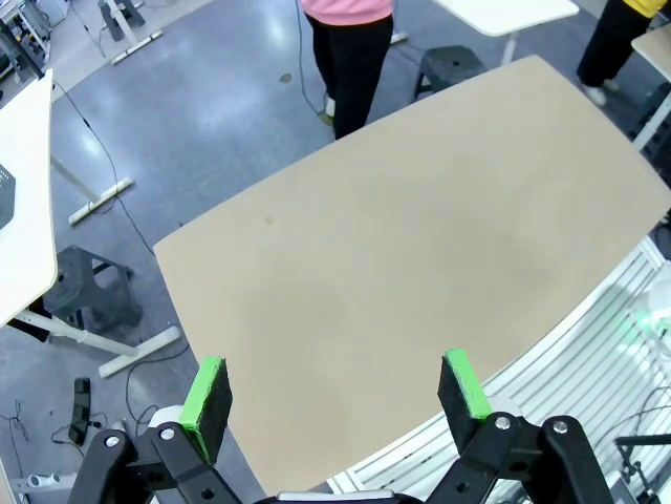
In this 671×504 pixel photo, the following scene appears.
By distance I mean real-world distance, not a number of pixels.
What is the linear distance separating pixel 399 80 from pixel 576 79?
1.270m

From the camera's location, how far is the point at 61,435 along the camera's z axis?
1.487 meters

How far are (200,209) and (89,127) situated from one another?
119.8cm

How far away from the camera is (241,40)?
2419 millimetres

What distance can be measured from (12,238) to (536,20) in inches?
73.75

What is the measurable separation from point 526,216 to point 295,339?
537mm

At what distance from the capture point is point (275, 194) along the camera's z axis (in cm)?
80.9

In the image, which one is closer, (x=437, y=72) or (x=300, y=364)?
(x=300, y=364)

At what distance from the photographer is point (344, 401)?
0.636 meters

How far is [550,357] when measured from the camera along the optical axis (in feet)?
2.454

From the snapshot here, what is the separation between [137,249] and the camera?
1.826 metres

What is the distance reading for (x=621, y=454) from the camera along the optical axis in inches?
24.88

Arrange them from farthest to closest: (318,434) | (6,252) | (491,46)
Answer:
1. (491,46)
2. (6,252)
3. (318,434)

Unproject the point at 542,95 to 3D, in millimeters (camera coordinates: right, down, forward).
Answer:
(564, -446, 864)

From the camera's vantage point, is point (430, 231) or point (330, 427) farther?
point (430, 231)

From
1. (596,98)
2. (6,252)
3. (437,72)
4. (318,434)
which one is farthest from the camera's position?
(596,98)

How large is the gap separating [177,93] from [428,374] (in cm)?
242.2

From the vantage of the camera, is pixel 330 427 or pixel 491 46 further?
pixel 491 46

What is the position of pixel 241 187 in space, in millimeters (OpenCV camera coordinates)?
(-482, -368, 1897)

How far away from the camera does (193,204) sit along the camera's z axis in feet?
6.203

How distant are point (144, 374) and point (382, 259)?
1.420 meters

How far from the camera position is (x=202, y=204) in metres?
1.884

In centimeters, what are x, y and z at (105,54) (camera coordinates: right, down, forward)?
(-205.3, -182.7, 260.7)
